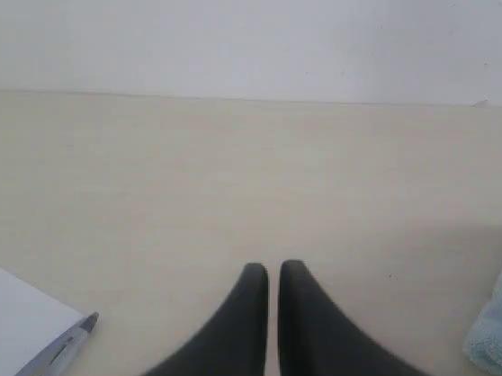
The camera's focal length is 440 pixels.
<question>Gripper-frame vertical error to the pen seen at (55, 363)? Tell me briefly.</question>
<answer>Move the gripper 13.1 cm down.</answer>
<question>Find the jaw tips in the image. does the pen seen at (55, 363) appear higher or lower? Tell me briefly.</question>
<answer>In the image, the pen seen at (55, 363) appears lower than the jaw tips.</answer>
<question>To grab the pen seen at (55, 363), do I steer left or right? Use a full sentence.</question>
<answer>To center on the pen seen at (55, 363), the arm must translate left.</answer>
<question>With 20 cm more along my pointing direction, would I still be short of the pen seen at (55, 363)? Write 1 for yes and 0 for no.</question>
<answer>0</answer>
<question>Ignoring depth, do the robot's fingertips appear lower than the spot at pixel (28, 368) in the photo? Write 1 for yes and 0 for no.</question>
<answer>0.</answer>
